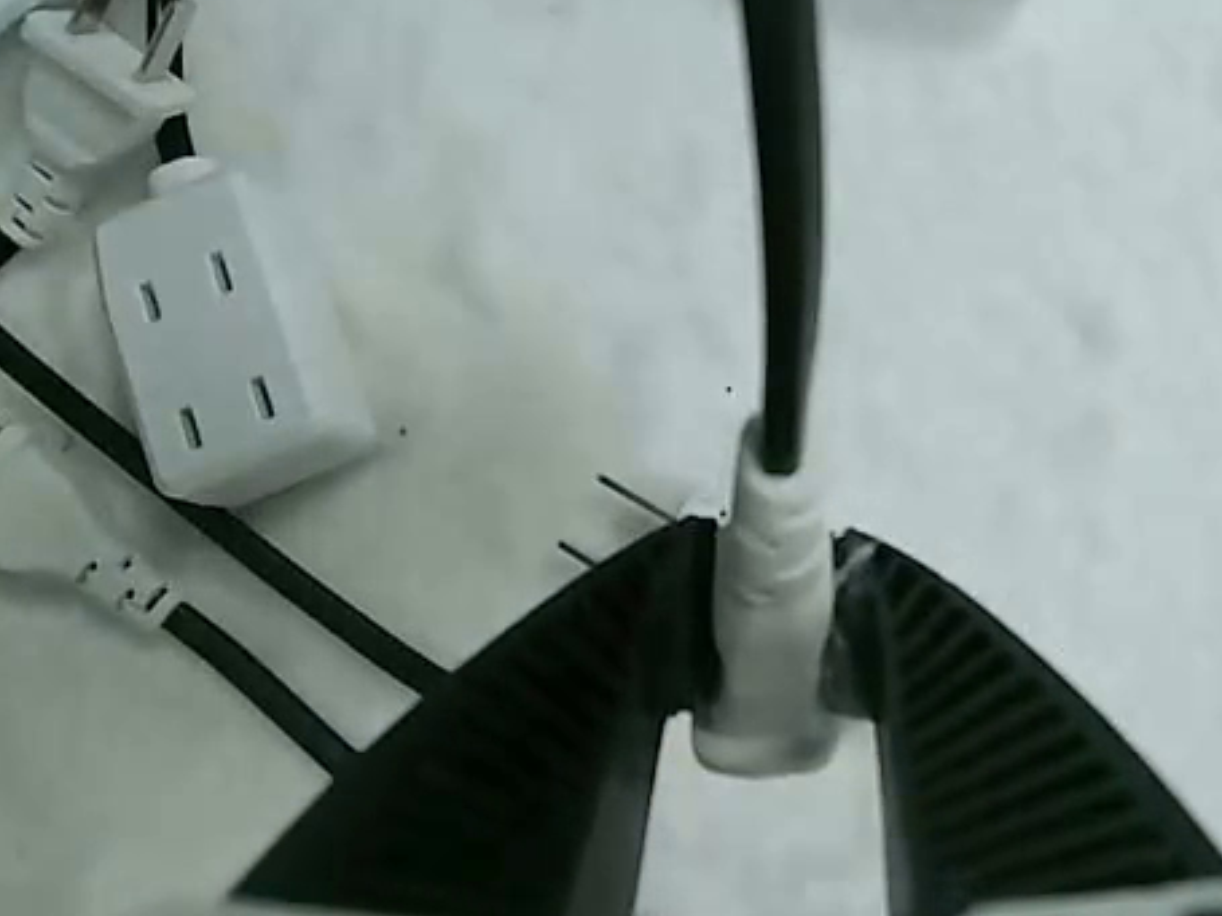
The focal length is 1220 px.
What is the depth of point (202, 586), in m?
0.20
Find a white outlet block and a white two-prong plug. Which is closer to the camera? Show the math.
White outlet block: at (218, 339), depth ≈ 19.0 cm
White two-prong plug: at (758, 664), depth ≈ 12.4 cm
Depths: 12.4 < 19.0
Closer: white two-prong plug
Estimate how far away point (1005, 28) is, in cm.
21.0
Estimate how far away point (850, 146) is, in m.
0.21
